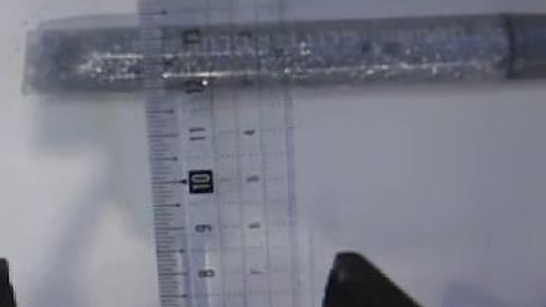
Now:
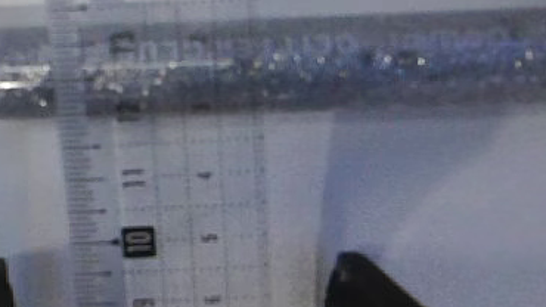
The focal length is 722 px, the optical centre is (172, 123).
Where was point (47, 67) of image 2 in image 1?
[138, 54]
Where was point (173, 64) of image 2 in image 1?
[227, 52]
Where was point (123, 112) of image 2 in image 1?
[190, 86]
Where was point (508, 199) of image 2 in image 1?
[472, 152]
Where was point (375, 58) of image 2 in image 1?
[371, 48]
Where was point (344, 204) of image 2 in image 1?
[351, 156]
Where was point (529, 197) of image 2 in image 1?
[487, 150]
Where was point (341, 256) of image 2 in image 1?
on the gripper
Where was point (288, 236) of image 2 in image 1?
[310, 180]
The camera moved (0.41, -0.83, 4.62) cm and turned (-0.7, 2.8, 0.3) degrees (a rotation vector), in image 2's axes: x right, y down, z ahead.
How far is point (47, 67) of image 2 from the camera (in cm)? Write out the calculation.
In image 1: (138, 54)
Lens distortion: small
Corrected for the turn = (138, 54) rotated by (0.7, -2.8, -0.3) degrees = (102, 45)
Disparity in x = 102 - 47 = 55 px
Pixels from centre = 102 - 172 = -70 px
Depth = (focal length × move right - pixels from centre × move ahead) / disparity = (722 × 0.41 - (-70) × 4.62) / 55 = (296.02 - (-323.4)) / 55 = 619.42 / 55 = 11.3 cm
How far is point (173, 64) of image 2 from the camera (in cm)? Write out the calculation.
In image 1: (227, 52)
Lens distortion: small
Corrected for the turn = (227, 52) rotated by (0.7, -2.8, -0.3) degrees = (191, 43)
Disparity in y = 43 - 64 = -21 px
Pixels from centre = 43 - 123 = -80 px
Depth = (focal length × move down - pixels from centre × move ahead) / disparity = (722 × (-0.83) - (-80) × 4.62) / (-21) = (-599.26 - (-369.6)) / (-21) = -229.66 / (-21) = 10.9 cm
